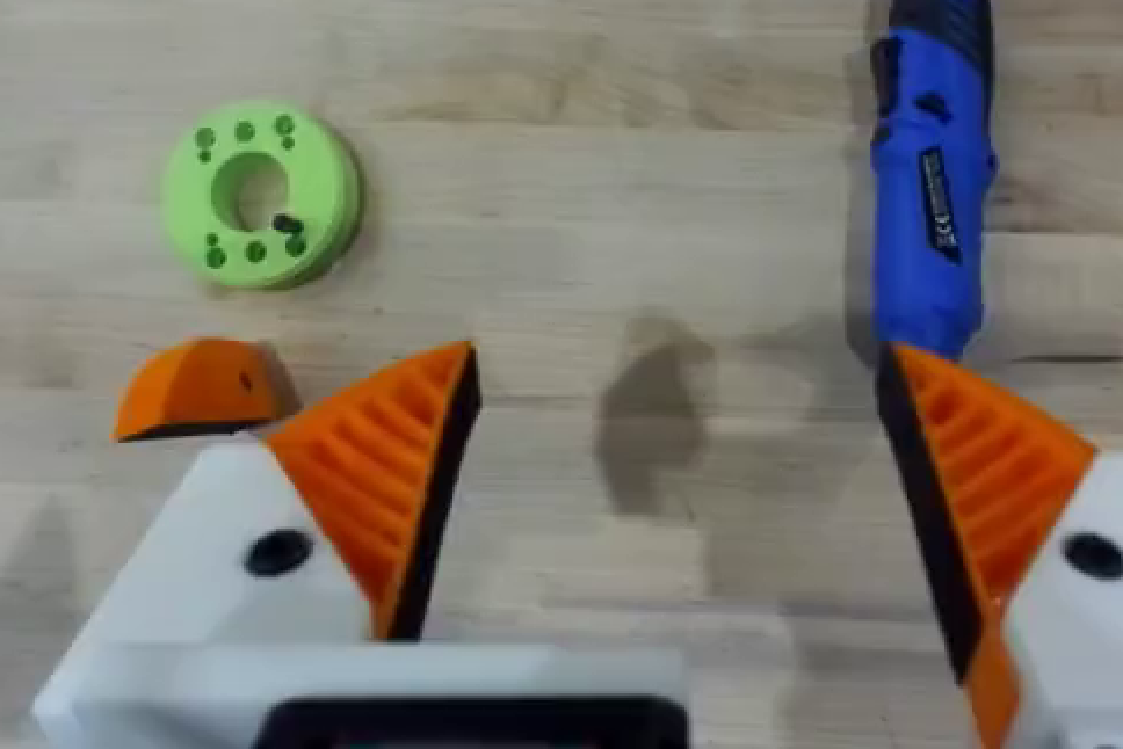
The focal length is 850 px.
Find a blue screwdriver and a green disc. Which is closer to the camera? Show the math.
Blue screwdriver: pixel (931, 124), depth ≈ 36.7 cm
Green disc: pixel (261, 193), depth ≈ 41.4 cm
Compare the depths: 36.7 < 41.4
Closer: blue screwdriver
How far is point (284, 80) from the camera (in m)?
0.42
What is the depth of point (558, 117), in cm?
41.4
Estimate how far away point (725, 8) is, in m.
0.41
